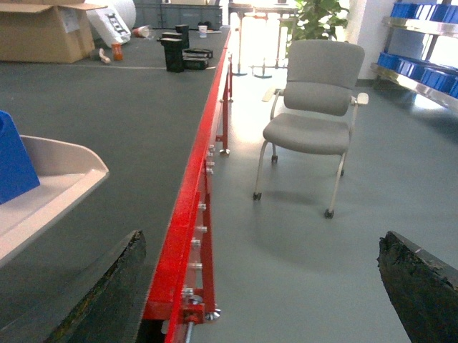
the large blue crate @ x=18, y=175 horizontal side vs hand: left
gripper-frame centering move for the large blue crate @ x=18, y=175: left by 0.233 metres, down by 0.073 metres
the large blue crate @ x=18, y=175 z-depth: 0.291 metres
